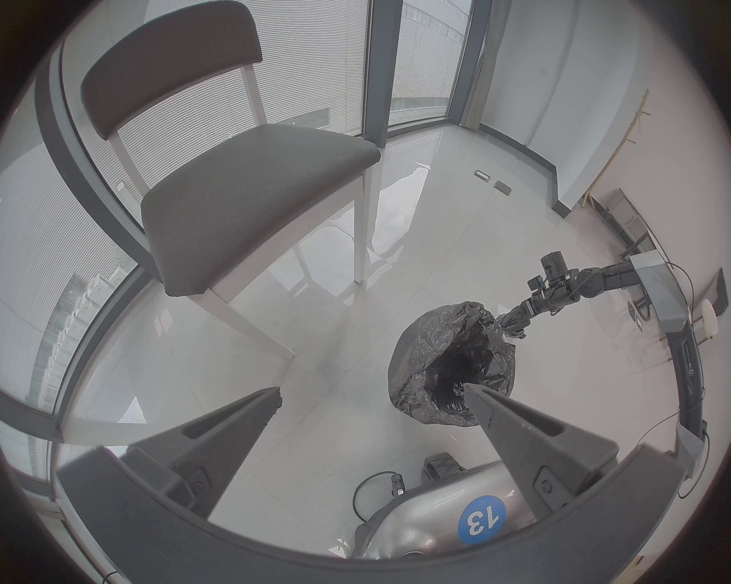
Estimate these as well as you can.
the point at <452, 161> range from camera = 119 cm
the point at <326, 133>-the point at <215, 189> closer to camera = the point at <215, 189>
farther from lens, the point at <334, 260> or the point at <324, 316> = the point at <334, 260>
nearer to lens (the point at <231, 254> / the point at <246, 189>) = the point at <231, 254>
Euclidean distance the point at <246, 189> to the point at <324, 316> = 45 cm
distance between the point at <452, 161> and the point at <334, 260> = 121 cm
